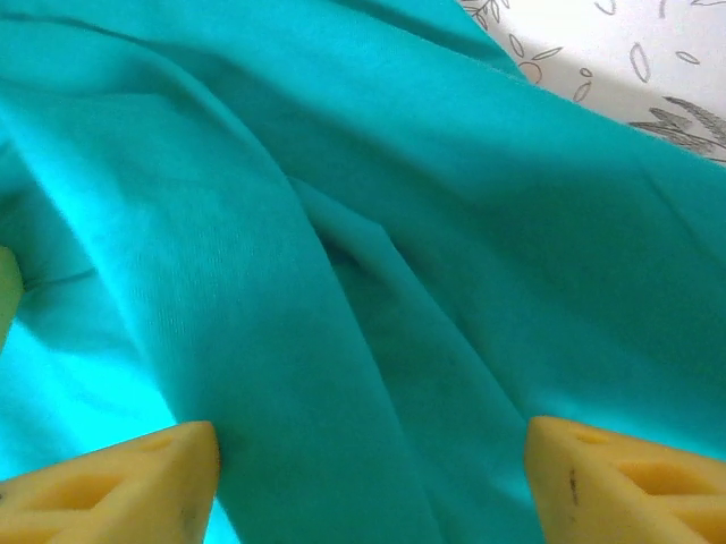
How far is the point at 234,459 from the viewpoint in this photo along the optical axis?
10.0 cm

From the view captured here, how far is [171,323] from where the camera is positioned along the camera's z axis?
0.344 ft

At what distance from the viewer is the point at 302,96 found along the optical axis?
0.150 metres

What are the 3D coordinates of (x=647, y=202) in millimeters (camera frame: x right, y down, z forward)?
(79, -19, 123)

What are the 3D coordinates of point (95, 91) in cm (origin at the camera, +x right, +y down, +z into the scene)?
(-9.5, -6.3, 15.4)

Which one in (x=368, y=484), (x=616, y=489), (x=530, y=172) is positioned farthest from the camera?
(x=530, y=172)

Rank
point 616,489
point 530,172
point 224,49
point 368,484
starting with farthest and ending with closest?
point 224,49, point 530,172, point 368,484, point 616,489

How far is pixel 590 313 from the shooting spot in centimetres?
13.2

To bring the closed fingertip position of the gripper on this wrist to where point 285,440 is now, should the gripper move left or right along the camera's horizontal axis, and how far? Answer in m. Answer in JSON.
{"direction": "left", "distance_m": 0.020}

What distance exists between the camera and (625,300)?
0.422ft

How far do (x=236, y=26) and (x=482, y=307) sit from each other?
12.6 centimetres

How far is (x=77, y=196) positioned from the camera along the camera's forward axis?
4.38 inches

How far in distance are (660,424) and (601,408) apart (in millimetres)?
16

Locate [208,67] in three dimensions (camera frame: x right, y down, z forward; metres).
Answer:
(-0.057, -0.073, 0.157)

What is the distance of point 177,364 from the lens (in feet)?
0.337

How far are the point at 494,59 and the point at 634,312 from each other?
0.092m

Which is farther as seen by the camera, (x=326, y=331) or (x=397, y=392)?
(x=397, y=392)

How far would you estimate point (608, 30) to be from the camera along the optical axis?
14.6 centimetres

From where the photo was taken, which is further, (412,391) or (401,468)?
(412,391)

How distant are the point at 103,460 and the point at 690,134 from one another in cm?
17.7

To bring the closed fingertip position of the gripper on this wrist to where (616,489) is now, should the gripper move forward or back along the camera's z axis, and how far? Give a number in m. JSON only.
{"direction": "back", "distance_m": 0.030}

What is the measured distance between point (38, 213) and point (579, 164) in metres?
0.180

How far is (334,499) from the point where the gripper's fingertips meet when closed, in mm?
22

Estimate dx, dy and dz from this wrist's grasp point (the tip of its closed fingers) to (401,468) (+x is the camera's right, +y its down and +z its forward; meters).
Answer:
(0.007, 0.012, 0.014)

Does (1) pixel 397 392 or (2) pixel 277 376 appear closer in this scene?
(2) pixel 277 376

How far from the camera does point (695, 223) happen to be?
4.70 inches

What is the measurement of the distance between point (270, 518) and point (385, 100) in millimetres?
121
